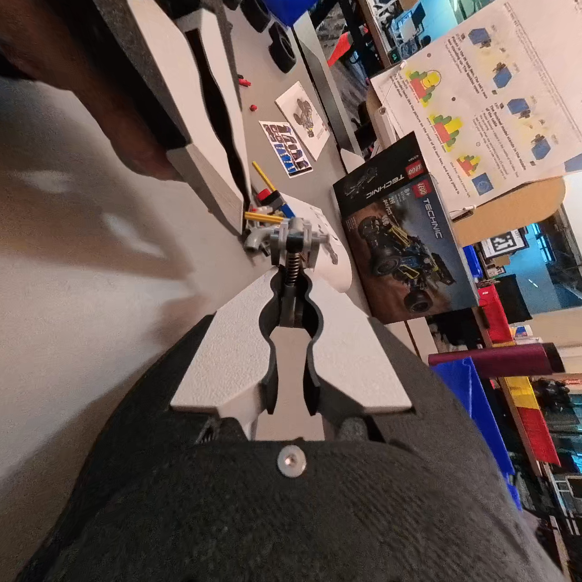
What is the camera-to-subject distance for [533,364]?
46.2 centimetres

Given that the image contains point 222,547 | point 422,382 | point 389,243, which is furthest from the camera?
point 389,243

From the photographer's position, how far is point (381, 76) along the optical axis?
42.5 cm

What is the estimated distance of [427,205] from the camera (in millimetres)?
339

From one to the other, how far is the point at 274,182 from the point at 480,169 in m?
0.363

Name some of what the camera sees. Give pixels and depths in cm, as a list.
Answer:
- grey sub-assembly [294, 241]: 11.9 cm
- yellow axle [264, 217]: 15.4 cm

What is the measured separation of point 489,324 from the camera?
1484 mm

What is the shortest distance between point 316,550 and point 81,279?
0.161 metres

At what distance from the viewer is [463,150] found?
0.414m

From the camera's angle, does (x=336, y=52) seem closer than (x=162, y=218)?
No

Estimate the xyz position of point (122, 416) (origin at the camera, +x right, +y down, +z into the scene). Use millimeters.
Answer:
(-42, 31, 61)

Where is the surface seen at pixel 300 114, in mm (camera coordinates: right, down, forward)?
(17, -301, 416)

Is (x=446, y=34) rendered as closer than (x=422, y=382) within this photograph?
No

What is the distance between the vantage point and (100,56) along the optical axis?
77 millimetres

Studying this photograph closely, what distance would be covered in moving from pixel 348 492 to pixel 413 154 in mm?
411

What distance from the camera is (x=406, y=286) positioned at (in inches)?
14.46

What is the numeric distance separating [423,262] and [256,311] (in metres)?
0.330

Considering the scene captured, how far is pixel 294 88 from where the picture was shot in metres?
0.420
